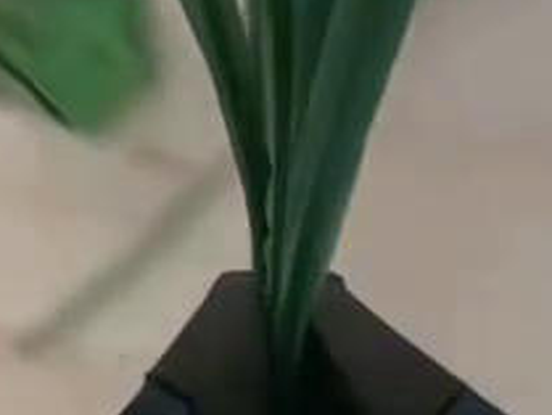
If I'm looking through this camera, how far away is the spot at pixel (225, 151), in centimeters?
~31 cm
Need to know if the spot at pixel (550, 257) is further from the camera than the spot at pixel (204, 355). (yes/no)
Yes
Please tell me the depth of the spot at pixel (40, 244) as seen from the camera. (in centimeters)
~32 cm
